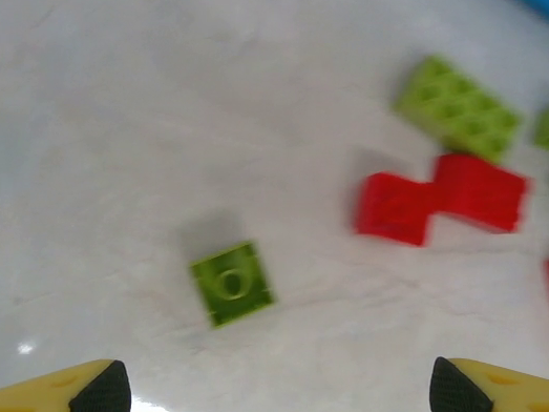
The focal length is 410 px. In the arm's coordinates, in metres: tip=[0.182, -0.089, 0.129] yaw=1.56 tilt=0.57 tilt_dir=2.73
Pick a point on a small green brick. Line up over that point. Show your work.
Small green brick: pixel (231, 283)
Going straight down, the gripper lands at: (227, 318)
Offset right in the picture ≈ 0.002 m
Offset up in the picture ≈ 0.016 m
Picture right, in the arm's axes = (cos(yaw), sin(yaw)) = (cos(1.56), sin(1.56)) = (0.011, 1.000)
Picture up, in the arm's axes = (-sin(yaw), cos(yaw)) = (-1.000, 0.011)
Move = offset right × picture right + offset up × picture up = 0.002 × (0.011, 1.000) + 0.016 × (-1.000, 0.011) = (-0.016, 0.002) m
New position = tip + move = (0.182, -0.089) + (-0.016, 0.002) = (0.166, -0.087) m
Distance to move = √((-0.016)² + 0.002²) = 0.016 m
Lined up already (within 0.02 m)? 0.016 < 0.02, so yes
